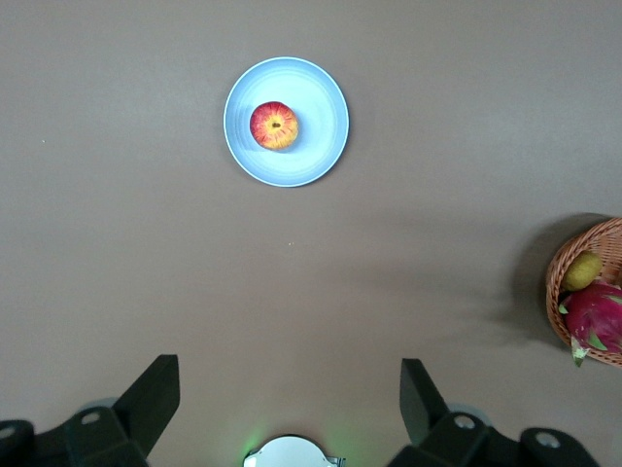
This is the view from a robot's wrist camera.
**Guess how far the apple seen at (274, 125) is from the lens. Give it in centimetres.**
56.1 cm

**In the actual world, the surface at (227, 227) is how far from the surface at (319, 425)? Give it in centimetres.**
42.7 cm

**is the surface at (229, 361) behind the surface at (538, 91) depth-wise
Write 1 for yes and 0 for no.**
1

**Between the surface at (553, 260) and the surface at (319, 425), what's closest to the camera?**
the surface at (553, 260)

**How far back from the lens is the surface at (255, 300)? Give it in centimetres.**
68.7 cm

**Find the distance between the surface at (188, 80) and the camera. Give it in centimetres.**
60.9 cm

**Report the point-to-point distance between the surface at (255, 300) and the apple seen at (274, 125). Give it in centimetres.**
31.1 cm

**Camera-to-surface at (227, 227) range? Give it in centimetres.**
65.9 cm

